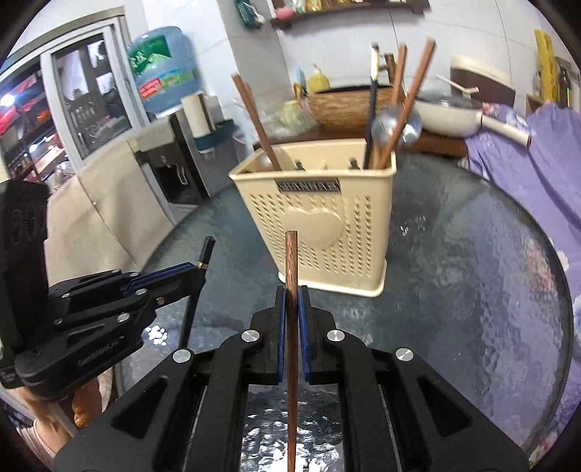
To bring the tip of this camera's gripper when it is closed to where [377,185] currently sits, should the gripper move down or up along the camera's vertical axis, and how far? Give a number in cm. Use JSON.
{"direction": "up", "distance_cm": 7.1}

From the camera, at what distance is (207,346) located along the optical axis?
23.6cm

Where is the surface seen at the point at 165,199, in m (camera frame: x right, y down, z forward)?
(-0.651, -0.181, 1.027)

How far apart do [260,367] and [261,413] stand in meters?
0.16

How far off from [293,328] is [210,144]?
814 mm

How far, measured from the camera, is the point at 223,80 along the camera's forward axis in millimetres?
750

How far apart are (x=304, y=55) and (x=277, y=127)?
0.50 m

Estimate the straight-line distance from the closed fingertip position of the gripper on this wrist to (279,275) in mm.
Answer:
165

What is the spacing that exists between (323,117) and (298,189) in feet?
2.21

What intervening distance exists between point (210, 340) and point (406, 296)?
241 millimetres

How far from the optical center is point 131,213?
0.87 metres

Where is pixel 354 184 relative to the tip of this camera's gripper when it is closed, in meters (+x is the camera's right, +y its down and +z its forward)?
(0.045, -0.072, 0.023)

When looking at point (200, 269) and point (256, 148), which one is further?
point (256, 148)

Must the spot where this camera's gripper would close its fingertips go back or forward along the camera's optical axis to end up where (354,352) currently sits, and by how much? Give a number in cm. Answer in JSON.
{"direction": "back", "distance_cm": 5.9}

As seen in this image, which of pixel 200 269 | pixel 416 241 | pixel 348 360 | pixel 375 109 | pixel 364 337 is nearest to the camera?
pixel 348 360

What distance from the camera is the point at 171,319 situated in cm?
27.9

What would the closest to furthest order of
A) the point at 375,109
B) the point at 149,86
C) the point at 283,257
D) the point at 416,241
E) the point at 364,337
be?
the point at 375,109 < the point at 364,337 < the point at 283,257 < the point at 416,241 < the point at 149,86

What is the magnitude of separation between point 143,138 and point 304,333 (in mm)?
1046

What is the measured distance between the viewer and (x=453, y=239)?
0.26m

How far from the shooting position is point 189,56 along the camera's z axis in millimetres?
671

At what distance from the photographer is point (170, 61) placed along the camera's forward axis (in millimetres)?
587

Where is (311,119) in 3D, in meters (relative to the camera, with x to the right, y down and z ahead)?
(0.083, -0.446, 0.789)

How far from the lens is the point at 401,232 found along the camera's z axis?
305 mm

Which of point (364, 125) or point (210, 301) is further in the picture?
point (364, 125)

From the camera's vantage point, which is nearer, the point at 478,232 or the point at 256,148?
the point at 478,232

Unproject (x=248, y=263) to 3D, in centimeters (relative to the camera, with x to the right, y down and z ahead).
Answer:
(-6.3, 4.5, 33.3)

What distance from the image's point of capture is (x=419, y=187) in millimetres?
377
